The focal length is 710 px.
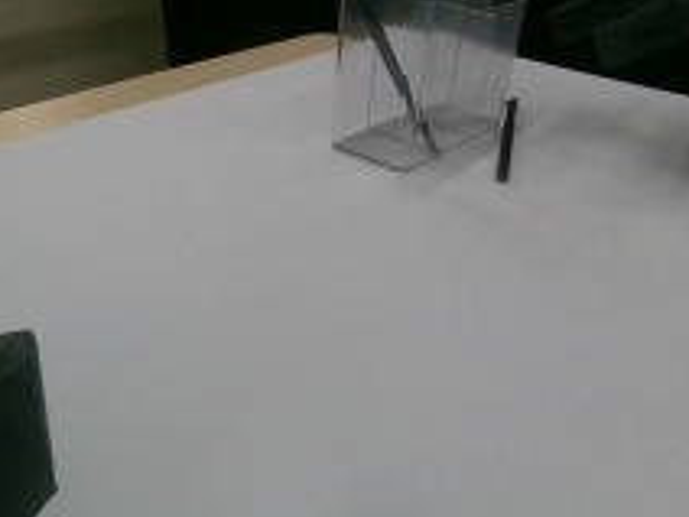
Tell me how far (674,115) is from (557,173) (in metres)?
0.176

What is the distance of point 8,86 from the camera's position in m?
1.624

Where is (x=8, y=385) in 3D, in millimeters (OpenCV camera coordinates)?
(-40, 15, 80)

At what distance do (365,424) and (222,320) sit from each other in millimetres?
80

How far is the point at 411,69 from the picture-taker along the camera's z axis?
40.1cm

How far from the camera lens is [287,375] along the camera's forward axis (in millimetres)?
261

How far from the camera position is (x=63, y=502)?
0.202 meters

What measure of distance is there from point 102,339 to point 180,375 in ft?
0.126

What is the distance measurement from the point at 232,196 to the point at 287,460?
0.639 feet

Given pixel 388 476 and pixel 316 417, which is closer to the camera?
pixel 388 476

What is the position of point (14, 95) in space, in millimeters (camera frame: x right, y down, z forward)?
(-773, -379, 1648)

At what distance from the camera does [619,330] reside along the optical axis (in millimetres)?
304

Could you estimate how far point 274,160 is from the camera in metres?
0.434

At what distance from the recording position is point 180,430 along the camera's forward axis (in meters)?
0.232

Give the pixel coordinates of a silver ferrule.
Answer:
(508, 141)

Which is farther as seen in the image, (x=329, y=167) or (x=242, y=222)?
(x=329, y=167)

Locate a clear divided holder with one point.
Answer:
(453,56)

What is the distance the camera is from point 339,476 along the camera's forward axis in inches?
8.67

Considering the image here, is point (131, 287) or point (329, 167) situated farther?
point (329, 167)
